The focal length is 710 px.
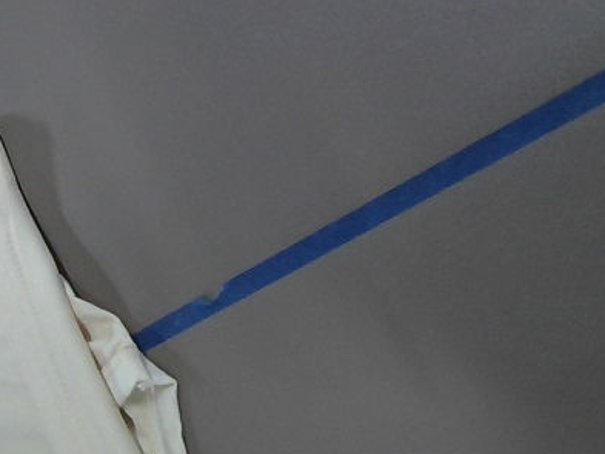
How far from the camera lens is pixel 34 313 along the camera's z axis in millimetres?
328

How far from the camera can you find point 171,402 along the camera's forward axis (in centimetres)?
31.4

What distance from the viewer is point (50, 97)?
0.340 metres

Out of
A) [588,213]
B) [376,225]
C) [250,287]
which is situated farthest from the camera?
[250,287]

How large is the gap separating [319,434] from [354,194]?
97mm

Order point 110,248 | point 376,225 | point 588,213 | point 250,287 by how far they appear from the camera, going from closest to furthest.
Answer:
point 588,213 < point 376,225 < point 250,287 < point 110,248

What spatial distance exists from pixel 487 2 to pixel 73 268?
217 millimetres

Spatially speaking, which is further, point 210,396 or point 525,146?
point 210,396

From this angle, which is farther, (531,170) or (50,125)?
(50,125)

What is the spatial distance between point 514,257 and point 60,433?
8.53 inches

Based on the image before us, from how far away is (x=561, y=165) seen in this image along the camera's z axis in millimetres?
253

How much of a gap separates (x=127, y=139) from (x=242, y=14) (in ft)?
0.254

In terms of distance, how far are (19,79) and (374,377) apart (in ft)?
0.740

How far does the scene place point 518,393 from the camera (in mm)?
258

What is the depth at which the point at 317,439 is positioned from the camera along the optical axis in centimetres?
28.6

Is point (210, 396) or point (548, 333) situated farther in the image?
point (210, 396)

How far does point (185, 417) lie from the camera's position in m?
0.311

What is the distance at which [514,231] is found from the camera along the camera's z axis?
25.8 cm

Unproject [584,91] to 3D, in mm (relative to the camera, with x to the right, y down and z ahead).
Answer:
(97, -47, 250)

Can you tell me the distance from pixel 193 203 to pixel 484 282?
12.7 centimetres

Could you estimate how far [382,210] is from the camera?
27.6 cm

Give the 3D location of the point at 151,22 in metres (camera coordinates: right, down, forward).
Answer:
(-0.068, -0.092, 0.317)

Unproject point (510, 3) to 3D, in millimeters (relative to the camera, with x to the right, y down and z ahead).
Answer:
(74, -80, 259)
